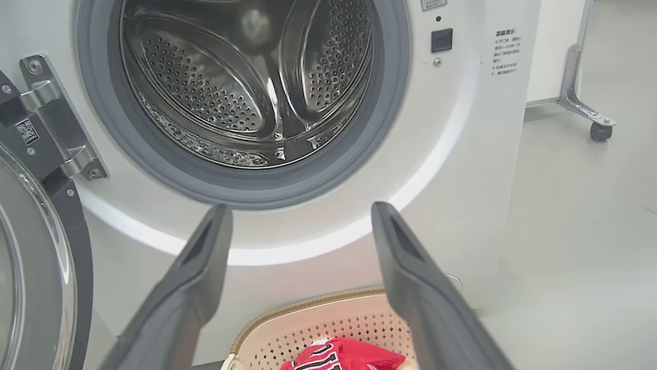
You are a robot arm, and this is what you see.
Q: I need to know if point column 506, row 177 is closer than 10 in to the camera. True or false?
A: false
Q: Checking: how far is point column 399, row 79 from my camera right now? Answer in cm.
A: Maybe 38.6 cm.
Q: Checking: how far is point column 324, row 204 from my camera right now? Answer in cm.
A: Estimated at 46.9 cm.
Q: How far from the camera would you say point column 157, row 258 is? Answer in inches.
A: 18.2 in, roughly.
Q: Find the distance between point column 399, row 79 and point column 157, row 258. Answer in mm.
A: Roughly 383 mm in a straight line.
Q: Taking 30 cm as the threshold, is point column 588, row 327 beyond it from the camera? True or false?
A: true
